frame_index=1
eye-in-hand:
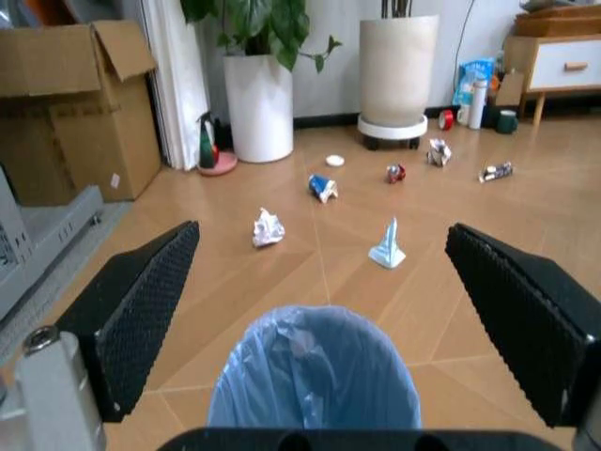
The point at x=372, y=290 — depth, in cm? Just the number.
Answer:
85.7
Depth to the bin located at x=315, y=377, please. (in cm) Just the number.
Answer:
46.3
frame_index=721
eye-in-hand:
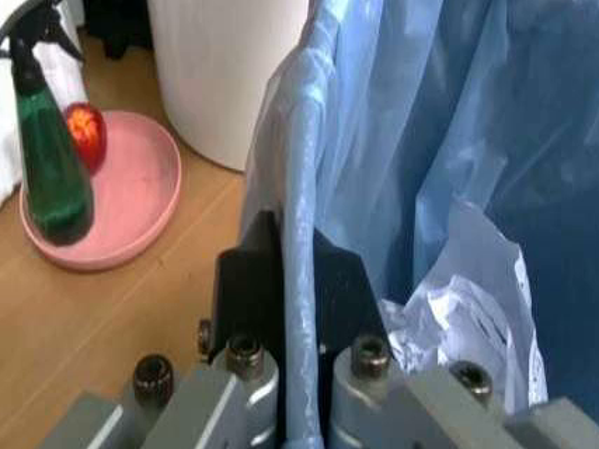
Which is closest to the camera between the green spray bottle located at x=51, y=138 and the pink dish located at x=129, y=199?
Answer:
green spray bottle
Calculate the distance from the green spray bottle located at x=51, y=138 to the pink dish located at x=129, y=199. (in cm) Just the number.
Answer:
12.6
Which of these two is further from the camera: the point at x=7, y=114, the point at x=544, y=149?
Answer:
point at x=7, y=114
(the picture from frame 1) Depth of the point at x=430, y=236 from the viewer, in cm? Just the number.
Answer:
104.7
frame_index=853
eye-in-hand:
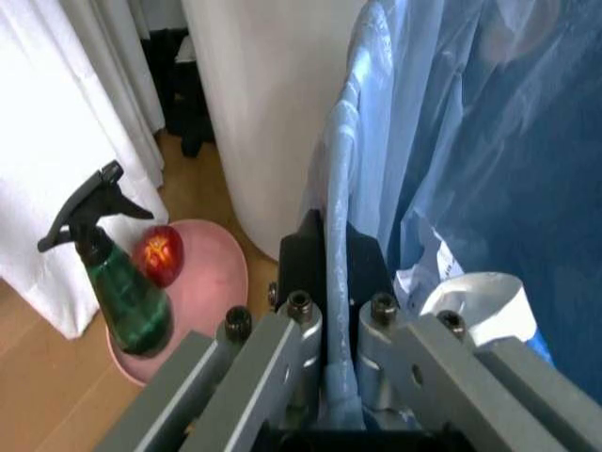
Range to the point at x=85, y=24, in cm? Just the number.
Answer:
36.3
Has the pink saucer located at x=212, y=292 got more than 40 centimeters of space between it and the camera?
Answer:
yes
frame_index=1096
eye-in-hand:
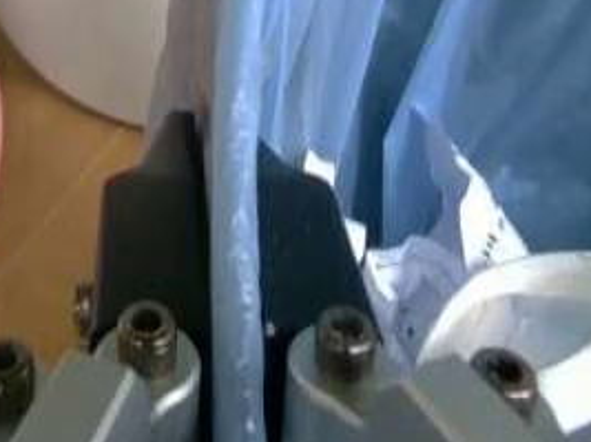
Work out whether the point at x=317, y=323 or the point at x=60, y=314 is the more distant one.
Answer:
point at x=60, y=314
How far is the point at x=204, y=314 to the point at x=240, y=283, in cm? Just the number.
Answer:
0.6
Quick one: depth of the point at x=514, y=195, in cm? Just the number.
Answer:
26.5
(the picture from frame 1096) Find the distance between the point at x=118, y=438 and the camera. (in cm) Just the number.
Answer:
7.7
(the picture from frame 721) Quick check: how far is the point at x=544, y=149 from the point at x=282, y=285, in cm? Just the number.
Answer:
16.7
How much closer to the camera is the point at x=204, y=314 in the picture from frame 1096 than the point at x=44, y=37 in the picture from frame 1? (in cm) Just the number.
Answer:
101.7
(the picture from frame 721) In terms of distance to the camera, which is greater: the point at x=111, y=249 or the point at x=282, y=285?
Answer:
point at x=111, y=249
